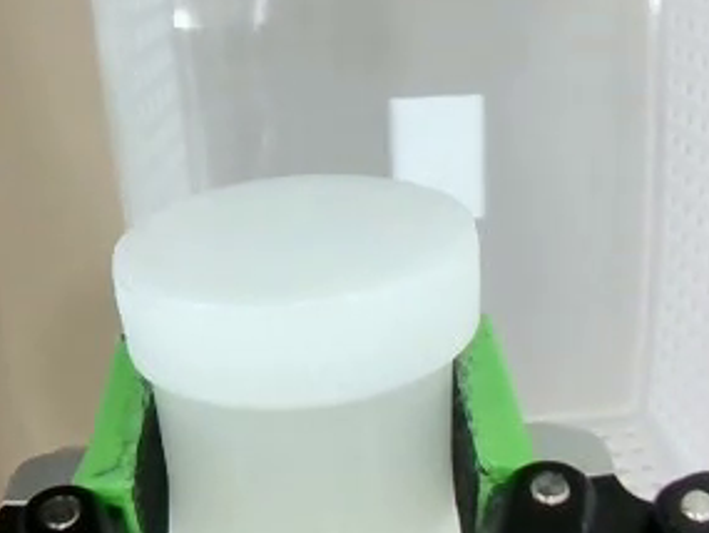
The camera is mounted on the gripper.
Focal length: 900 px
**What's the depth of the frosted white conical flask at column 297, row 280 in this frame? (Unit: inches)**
4.8 in

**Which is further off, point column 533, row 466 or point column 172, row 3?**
point column 172, row 3

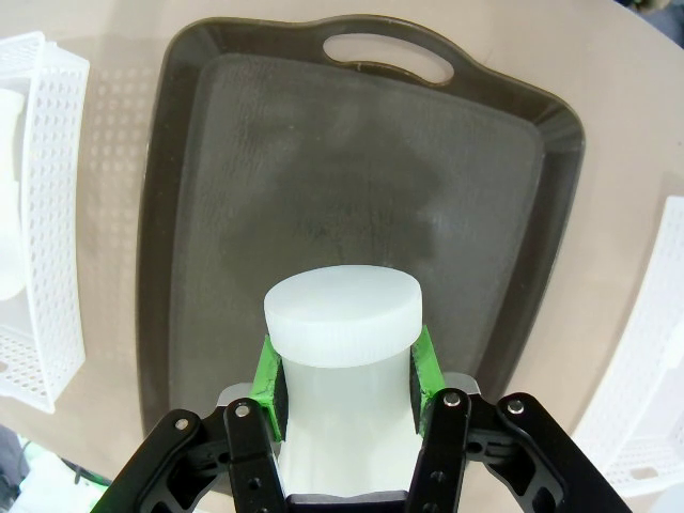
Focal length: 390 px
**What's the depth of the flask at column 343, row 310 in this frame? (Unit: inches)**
5.0 in

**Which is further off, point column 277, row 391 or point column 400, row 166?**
point column 400, row 166

